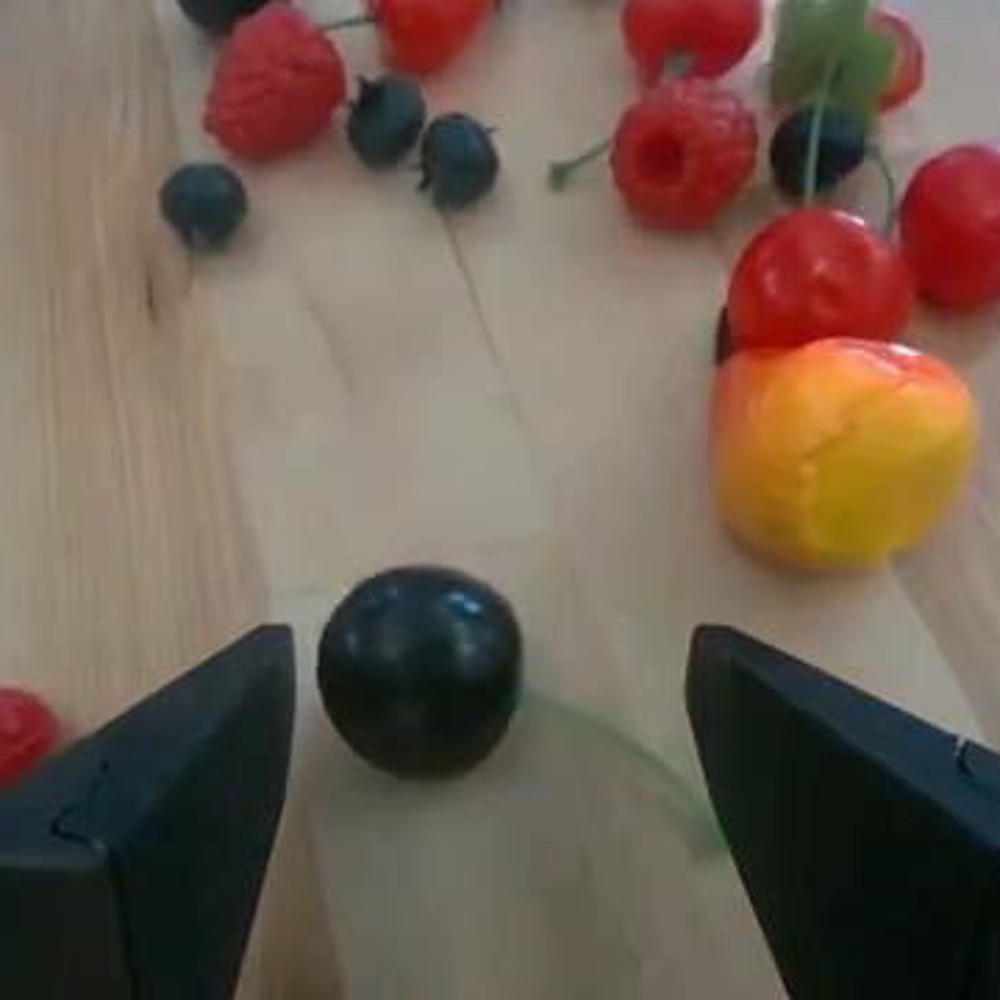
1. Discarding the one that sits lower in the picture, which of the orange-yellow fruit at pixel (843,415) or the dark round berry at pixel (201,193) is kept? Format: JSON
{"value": "the dark round berry"}
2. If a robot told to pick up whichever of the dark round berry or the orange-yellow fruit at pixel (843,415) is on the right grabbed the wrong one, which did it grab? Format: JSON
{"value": "the dark round berry"}
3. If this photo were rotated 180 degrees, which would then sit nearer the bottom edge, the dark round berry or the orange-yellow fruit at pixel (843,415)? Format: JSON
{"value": "the dark round berry"}
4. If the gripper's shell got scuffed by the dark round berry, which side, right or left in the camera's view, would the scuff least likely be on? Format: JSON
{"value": "right"}
